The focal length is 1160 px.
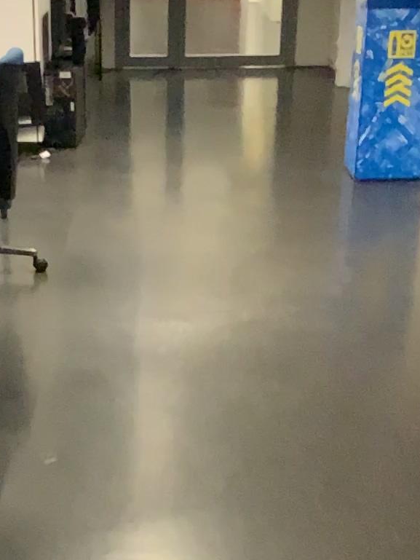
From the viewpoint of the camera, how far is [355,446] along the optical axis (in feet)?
10.7

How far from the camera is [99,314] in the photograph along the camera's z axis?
418cm

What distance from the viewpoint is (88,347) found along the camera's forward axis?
3.88 meters

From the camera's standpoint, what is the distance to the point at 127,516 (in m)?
2.84

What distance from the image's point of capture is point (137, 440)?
3229 millimetres

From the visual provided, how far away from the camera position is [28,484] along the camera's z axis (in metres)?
2.99
